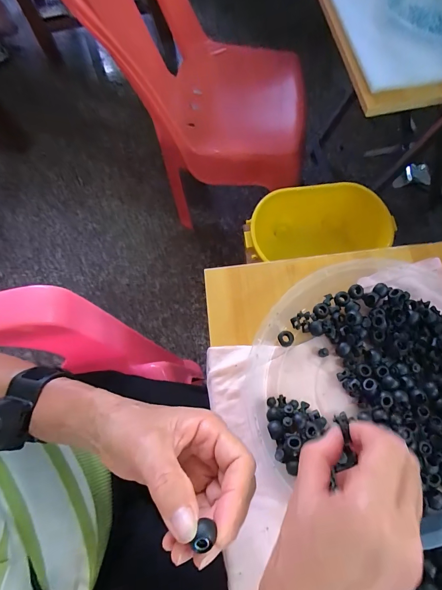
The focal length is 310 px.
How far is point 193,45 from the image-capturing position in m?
0.827

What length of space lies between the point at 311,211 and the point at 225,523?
52.7cm

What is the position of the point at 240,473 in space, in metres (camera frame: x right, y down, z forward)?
(0.014, 0.111, 0.178)

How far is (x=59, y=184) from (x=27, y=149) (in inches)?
5.26

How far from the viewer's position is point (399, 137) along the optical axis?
38.35 inches

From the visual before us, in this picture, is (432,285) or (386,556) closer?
(386,556)

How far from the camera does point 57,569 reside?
0.289 m

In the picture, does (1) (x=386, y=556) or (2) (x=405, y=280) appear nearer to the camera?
(1) (x=386, y=556)

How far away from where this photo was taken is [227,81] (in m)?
0.758

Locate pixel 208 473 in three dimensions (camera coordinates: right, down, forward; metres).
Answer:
(-0.005, 0.128, 0.208)

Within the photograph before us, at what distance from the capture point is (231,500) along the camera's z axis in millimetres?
166

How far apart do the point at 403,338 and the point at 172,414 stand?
0.704 feet

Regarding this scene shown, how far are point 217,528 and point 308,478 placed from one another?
58 mm

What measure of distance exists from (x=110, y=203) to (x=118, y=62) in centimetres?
50.9

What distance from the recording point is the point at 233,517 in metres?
0.160

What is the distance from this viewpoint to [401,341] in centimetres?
26.2

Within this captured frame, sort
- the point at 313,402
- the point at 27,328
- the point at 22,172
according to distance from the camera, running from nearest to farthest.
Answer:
the point at 313,402, the point at 27,328, the point at 22,172

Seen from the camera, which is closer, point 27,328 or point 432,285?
point 432,285

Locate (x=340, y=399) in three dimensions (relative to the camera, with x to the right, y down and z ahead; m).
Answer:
(0.116, 0.101, 0.265)

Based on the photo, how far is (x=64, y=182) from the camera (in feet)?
3.609

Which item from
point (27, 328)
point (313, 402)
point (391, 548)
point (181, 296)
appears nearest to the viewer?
point (391, 548)

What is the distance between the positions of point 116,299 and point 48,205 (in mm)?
381

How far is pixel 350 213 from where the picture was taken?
0.561 meters
